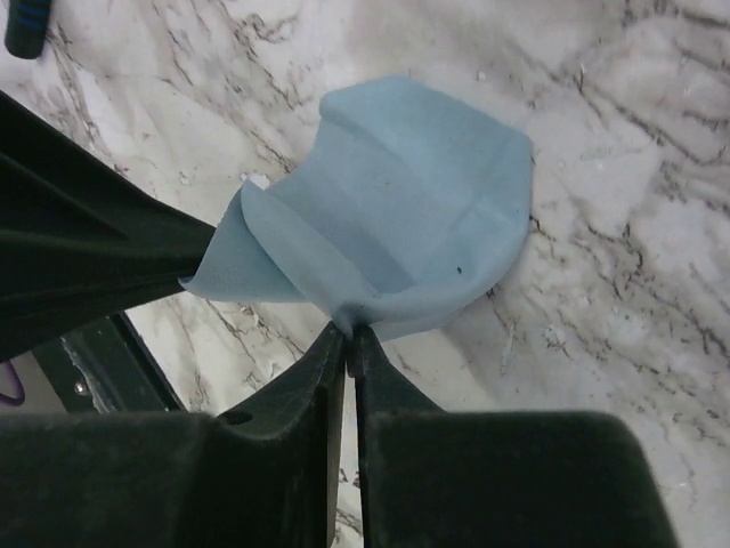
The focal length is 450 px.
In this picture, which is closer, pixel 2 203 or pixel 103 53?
pixel 2 203

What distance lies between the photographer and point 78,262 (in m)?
0.096

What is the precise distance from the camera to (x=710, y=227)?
125 mm

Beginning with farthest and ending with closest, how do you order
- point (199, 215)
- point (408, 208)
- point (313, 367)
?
point (199, 215) > point (408, 208) > point (313, 367)

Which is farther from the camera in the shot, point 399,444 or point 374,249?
point 374,249

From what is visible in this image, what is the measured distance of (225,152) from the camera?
0.709ft

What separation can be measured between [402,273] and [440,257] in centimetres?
1.7

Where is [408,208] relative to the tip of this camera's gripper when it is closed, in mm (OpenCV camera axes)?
(21, -45, 20)

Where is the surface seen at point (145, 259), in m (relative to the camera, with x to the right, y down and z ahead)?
(-0.056, -0.004, 0.111)

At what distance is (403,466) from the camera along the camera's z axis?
3.3 cm

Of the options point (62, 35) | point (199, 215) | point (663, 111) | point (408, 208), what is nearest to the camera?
point (663, 111)

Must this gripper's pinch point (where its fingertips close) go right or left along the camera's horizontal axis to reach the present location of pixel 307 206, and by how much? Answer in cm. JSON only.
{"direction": "left", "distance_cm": 1.9}

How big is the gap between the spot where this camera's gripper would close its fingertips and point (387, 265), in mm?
38

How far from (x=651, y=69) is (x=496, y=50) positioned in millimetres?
45

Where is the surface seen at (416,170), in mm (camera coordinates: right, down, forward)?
(18, -39, 165)

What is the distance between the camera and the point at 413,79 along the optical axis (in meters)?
0.160

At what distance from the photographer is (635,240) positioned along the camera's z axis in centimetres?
13.5

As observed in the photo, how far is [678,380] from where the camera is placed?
137 millimetres

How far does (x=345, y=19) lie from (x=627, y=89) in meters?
0.103

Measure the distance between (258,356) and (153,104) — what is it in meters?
0.145

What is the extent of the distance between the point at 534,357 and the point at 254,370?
0.146 metres

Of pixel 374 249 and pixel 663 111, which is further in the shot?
pixel 374 249

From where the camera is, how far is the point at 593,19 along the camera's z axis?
5.07 inches

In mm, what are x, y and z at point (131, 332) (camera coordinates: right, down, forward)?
(-158, 37, 296)

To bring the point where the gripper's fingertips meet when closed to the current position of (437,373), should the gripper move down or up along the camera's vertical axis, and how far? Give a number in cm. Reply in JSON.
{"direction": "down", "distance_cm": 2.0}

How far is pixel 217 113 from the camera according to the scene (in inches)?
8.40
